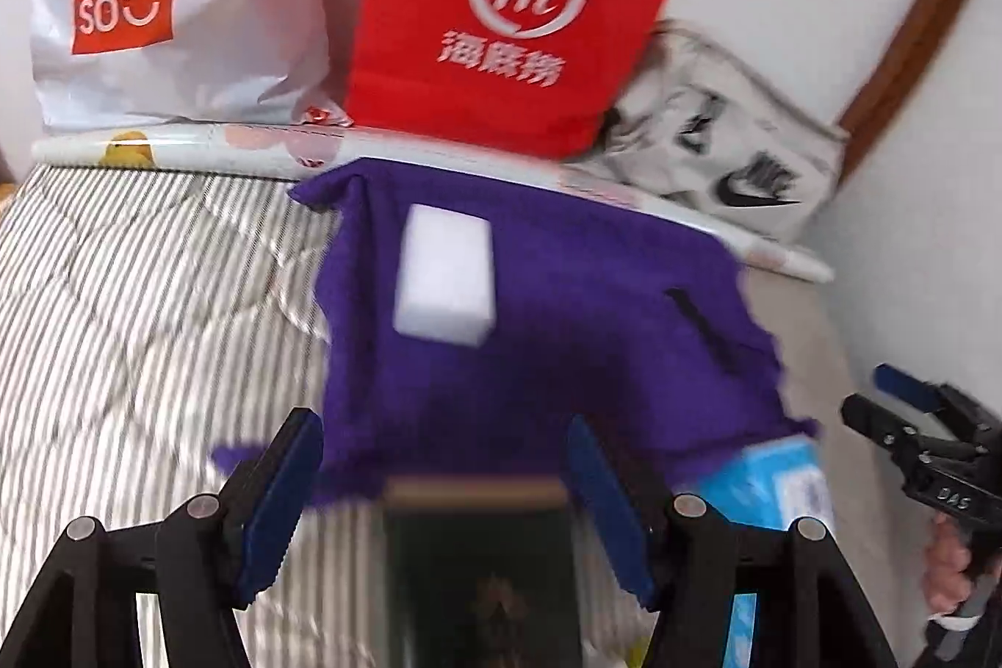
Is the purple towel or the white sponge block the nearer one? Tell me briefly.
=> The white sponge block sits closer.
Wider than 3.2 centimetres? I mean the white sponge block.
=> yes
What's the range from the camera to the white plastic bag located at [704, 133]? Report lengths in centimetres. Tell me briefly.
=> It's about 36.2 centimetres away.
